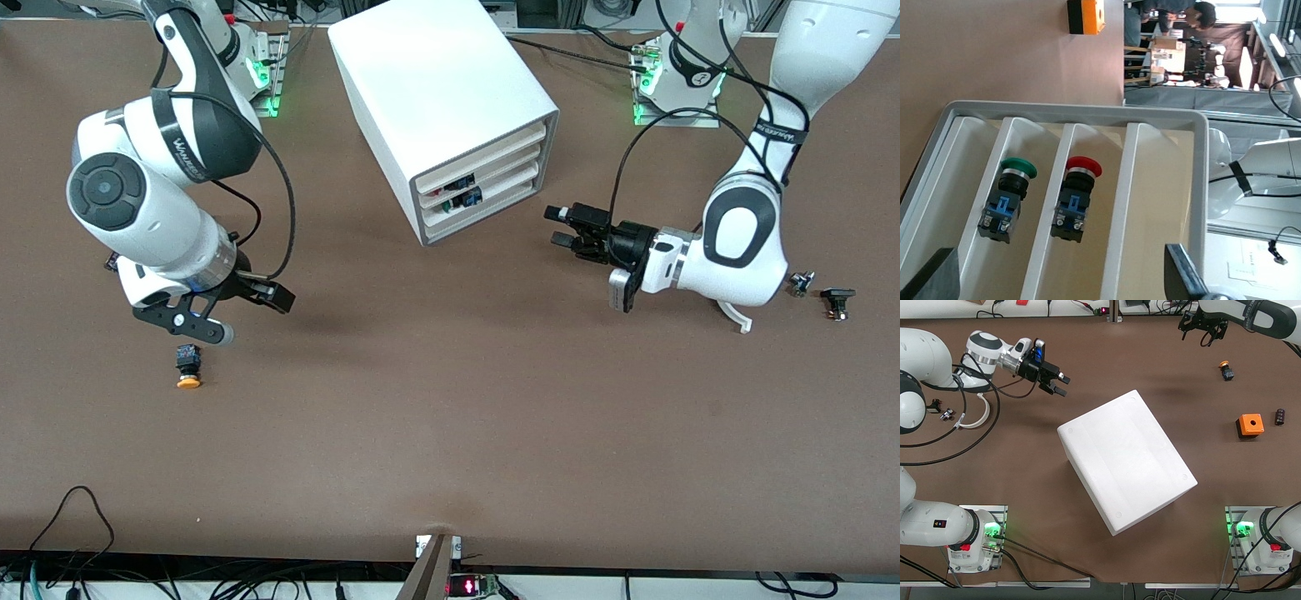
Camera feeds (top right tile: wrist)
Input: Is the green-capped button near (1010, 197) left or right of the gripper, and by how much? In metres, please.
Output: left 0.062
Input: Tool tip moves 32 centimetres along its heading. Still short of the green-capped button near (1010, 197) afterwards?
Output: no
